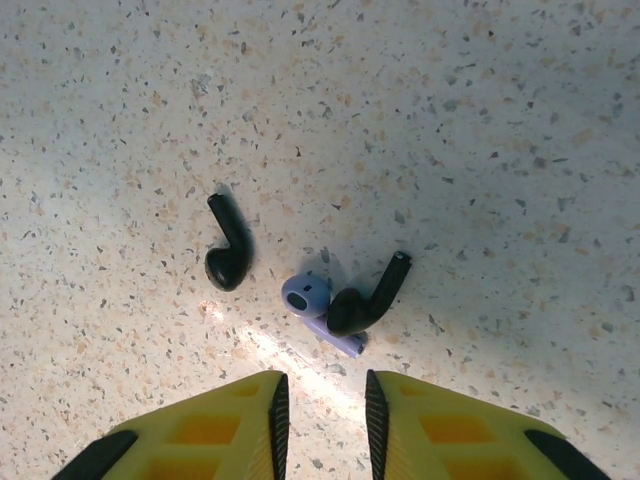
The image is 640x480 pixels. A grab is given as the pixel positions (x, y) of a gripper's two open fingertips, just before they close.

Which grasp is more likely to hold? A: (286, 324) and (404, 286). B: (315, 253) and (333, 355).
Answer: B

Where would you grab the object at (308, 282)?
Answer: [[337, 242], [347, 368]]

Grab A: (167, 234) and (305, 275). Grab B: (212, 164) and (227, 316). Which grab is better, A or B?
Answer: B

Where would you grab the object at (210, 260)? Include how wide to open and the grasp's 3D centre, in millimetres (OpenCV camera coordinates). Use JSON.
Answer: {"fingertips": [[227, 176], [235, 304]], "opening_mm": 44, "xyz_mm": [-31, -1, 134]}

